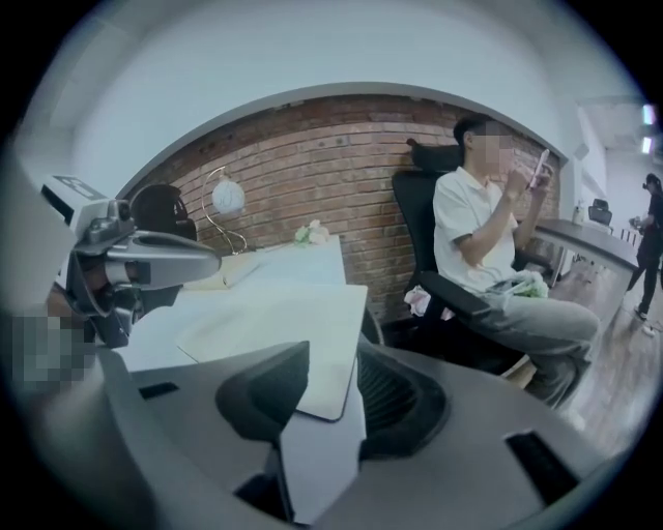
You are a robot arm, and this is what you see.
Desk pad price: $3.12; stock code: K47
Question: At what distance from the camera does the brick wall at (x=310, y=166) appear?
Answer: about 660 millimeters

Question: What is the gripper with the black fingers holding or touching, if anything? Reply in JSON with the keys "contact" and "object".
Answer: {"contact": true, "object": "flat, pale cream or white sheet-like item with a rounded corner"}

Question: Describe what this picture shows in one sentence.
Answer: A fisheye view from a gripper shows a flat pale item between its black fingers near a white table, with another robotic gripper on the left, a person seated in an office chair on the right, and a brick wall behind.

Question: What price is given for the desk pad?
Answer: $3.12

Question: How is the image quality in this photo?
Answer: The image is somewhat soft, with strong fisheye distortion and dark corners.

